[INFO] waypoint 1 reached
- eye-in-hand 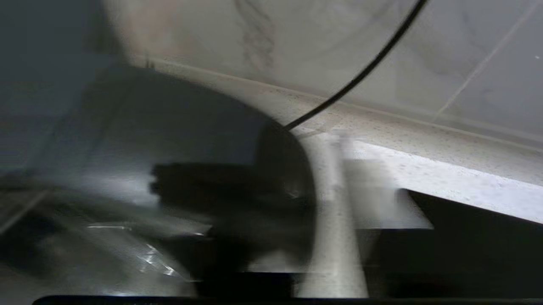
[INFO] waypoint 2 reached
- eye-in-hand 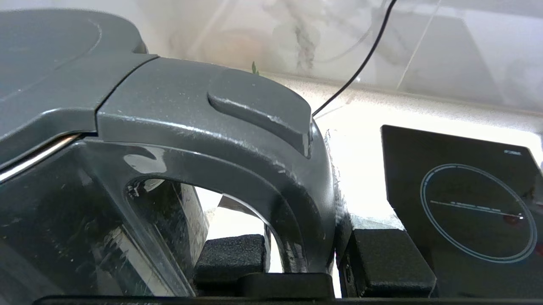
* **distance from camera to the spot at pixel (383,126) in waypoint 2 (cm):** 59.5
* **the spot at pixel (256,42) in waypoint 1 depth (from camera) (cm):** 27.7
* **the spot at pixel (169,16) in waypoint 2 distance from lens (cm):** 53.7
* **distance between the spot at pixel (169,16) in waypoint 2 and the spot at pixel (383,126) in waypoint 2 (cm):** 49.1
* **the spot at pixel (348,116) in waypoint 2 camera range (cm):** 61.3
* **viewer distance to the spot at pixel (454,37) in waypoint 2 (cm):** 50.2
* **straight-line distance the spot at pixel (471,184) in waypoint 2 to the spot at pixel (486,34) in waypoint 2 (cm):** 27.4
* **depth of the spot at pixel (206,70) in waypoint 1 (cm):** 32.4
